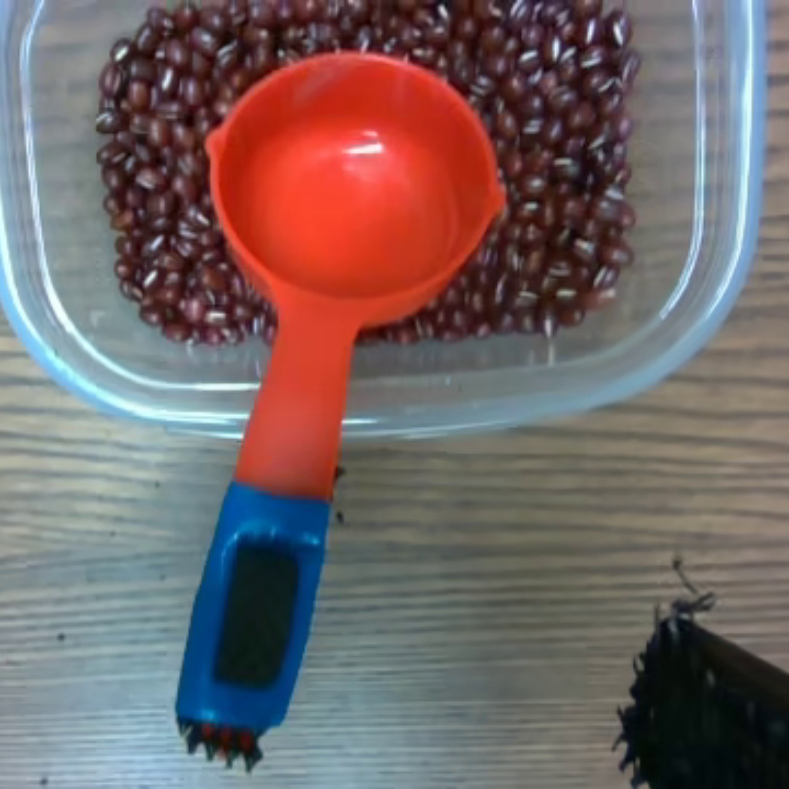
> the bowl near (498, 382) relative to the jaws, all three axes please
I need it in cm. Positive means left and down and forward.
(-4.2, -0.9, 6.9)
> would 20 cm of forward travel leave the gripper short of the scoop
no
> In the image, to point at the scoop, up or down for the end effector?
up
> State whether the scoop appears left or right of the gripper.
right
